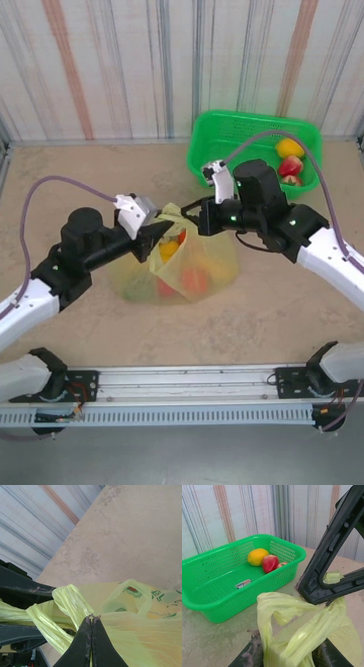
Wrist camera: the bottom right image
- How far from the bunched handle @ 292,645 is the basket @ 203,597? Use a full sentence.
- The bunched handle @ 292,645 lies at a distance from the basket @ 203,597 of about 52.0 cm.
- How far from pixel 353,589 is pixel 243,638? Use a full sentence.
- Pixel 353,589 lies at a distance from pixel 243,638 of about 36.6 cm.
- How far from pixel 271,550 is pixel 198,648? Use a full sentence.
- Pixel 271,550 lies at a distance from pixel 198,648 of about 41.4 cm.
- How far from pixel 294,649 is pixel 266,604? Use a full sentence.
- Pixel 294,649 lies at a distance from pixel 266,604 of about 2.8 cm.
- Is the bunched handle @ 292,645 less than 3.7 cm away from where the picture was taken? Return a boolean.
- false
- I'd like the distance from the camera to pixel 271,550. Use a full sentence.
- Looking through the camera, pixel 271,550 is about 67.2 cm away.
